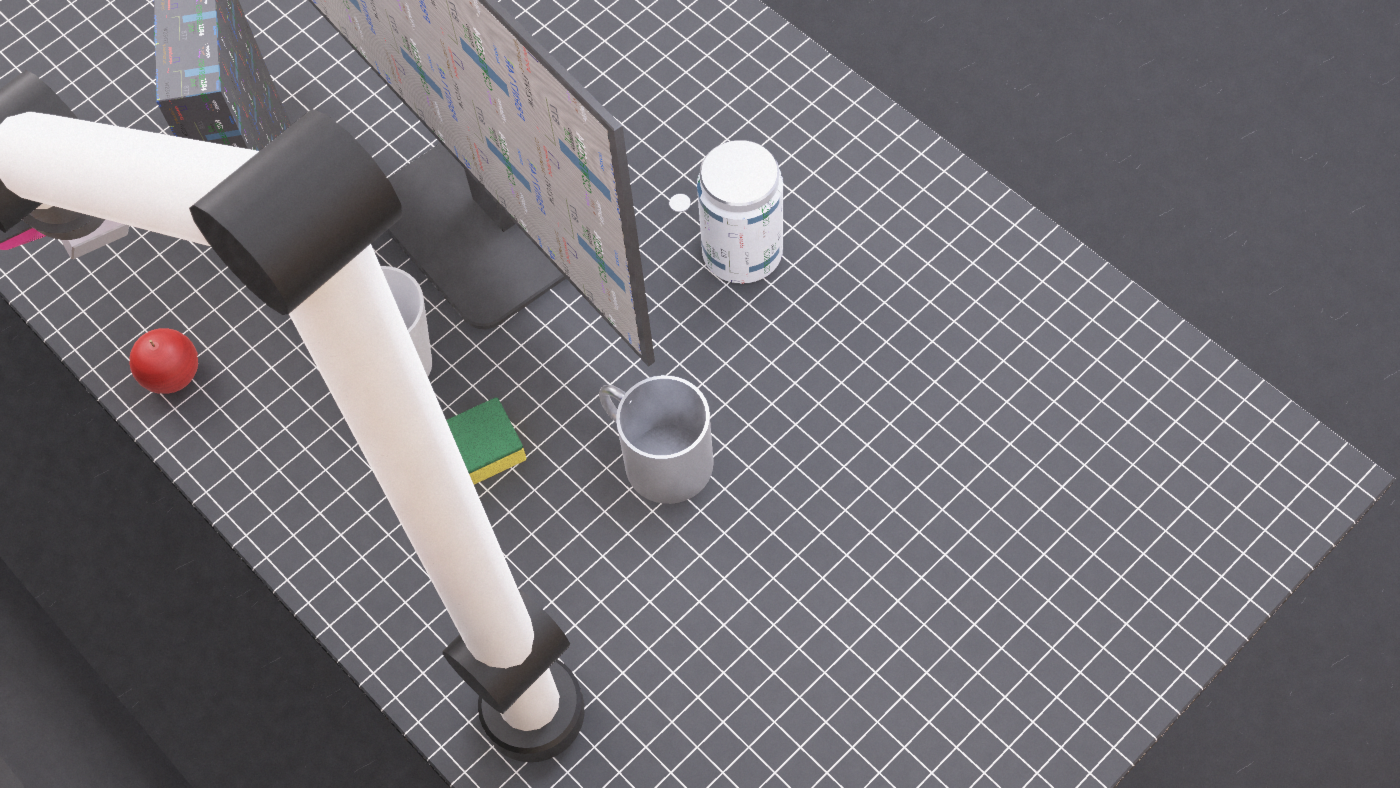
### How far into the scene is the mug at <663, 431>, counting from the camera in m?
1.62 metres

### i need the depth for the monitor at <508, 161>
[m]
1.52 metres

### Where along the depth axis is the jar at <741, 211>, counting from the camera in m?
1.59 metres

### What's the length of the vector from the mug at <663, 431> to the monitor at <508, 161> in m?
0.30 metres

